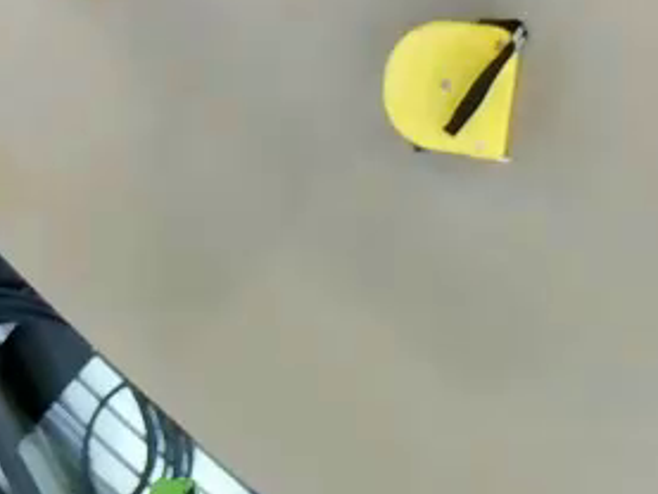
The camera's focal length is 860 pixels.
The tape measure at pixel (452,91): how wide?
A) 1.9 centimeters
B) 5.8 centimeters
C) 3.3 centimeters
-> B
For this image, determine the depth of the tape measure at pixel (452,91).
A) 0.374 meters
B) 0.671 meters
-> A
